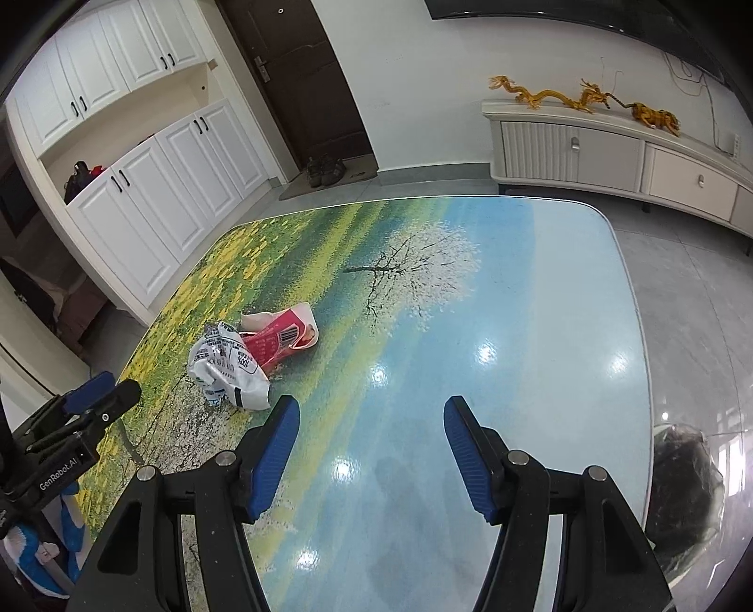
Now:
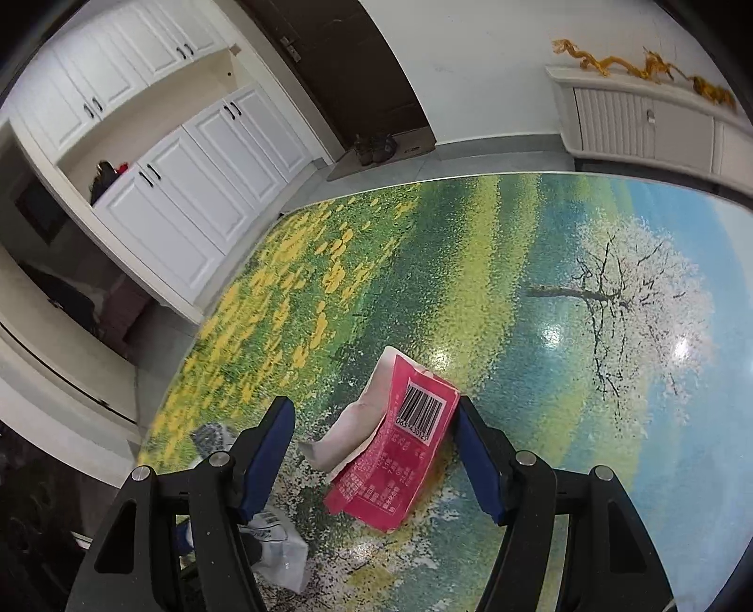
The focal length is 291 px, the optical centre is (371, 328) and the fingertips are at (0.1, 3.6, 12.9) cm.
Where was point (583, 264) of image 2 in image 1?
[383, 253]
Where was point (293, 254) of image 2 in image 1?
[229, 257]
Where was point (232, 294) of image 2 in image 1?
[186, 284]
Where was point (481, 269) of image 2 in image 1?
[324, 260]
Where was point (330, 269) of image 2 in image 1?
[249, 265]
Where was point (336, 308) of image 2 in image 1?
[247, 286]
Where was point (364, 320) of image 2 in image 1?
[259, 291]
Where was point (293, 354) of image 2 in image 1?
[219, 313]
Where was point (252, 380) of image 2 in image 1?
[194, 331]
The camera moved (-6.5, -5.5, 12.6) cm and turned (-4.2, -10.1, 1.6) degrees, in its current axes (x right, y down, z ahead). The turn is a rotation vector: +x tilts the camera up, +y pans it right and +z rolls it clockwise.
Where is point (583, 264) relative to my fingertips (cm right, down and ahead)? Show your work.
Match in image 1: (383, 253)
Lens distortion: too large to triangulate
Estimated depth ≈ 12.8 cm
Right of the camera ≈ 11.9 cm
Down from the camera ≈ -3.6 cm
Offset = (right, down, depth) − fingertips = (11.9, -3.6, 12.8) − (0.1, 3.6, 12.9) = (11.8, -7.2, -0.1) cm
Between the fingers? no
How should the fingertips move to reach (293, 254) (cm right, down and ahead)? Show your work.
Match in image 1: (229, 257)
Lens distortion: too large to triangulate
Estimated depth ≈ 28.6 cm
Right of the camera ≈ -8.0 cm
Down from the camera ≈ -7.6 cm
Offset = (right, down, depth) − fingertips = (-8.0, -7.6, 28.6) − (0.1, 3.6, 12.9) = (-8.1, -11.2, 15.7) cm
Between the fingers? no
